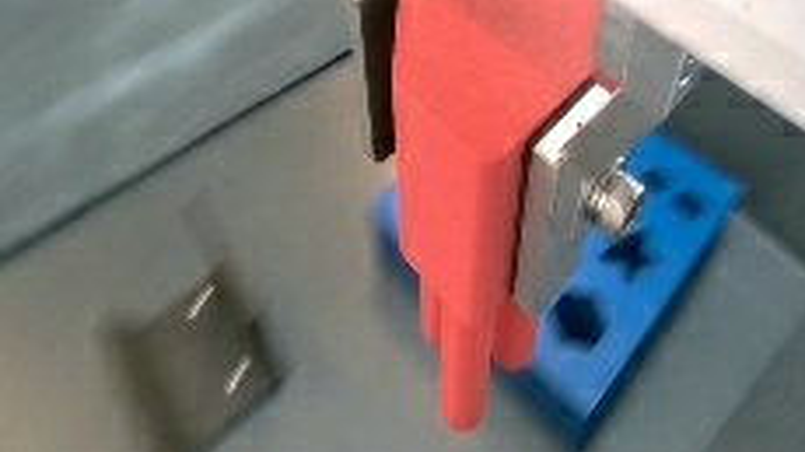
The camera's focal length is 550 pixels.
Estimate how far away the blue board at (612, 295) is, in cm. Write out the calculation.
Real size ≈ 23.1 cm
Edges: (542, 414), (695, 158)
Size in pixels = √((695 − 542)² + (414 − 158)²) = 298 px
Distance from the camera = focal length × real size ÷ size in pixels = 550 × 23.1 ÷ 298 = 42.6 cm
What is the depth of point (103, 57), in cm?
56.3
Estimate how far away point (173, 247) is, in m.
0.532
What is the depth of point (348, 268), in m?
0.510
